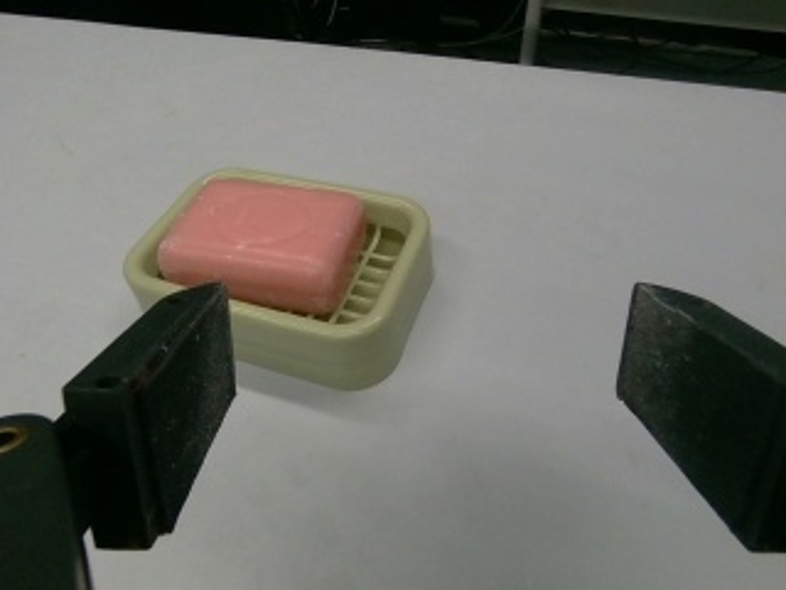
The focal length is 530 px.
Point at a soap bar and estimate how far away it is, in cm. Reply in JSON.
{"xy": [266, 237], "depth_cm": 21.3}
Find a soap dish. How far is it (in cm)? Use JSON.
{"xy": [337, 350], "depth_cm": 19.9}
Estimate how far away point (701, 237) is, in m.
0.260
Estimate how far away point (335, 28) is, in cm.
175.3
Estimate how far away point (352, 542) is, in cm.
17.7
